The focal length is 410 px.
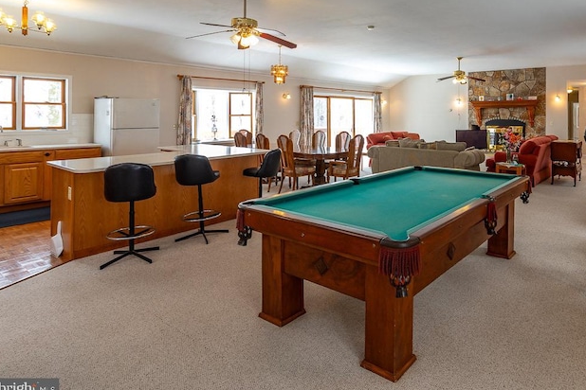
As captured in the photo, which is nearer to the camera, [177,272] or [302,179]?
[177,272]

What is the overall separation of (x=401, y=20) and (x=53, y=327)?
635cm

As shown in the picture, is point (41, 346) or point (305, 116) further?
point (305, 116)

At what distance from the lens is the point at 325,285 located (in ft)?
8.37

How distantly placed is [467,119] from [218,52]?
9.06m

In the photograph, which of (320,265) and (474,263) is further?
(474,263)

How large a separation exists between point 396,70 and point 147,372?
41.4 feet

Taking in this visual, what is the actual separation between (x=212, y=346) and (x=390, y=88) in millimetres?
14276

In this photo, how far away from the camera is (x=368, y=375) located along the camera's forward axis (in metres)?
2.27

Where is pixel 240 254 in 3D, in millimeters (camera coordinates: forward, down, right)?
(4353, 634, -562)

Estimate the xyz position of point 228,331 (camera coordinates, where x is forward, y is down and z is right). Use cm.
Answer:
(275, 93, -43)

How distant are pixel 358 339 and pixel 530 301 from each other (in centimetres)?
152

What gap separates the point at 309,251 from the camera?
2.62m

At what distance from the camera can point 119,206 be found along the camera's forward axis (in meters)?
4.53

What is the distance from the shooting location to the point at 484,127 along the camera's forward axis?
44.4ft

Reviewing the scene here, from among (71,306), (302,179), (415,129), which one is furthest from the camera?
(415,129)

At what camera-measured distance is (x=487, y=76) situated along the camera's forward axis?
13229mm

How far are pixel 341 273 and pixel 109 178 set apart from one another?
2526 millimetres

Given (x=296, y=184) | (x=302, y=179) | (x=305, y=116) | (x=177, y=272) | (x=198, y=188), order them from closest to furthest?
(x=177, y=272) < (x=198, y=188) < (x=296, y=184) < (x=302, y=179) < (x=305, y=116)

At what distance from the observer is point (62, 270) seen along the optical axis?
3.89 metres

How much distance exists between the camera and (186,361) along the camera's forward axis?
241 centimetres

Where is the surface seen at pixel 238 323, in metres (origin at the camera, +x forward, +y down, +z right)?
(2.87, 0.90, -0.38)

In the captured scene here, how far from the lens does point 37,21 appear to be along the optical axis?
16.1ft
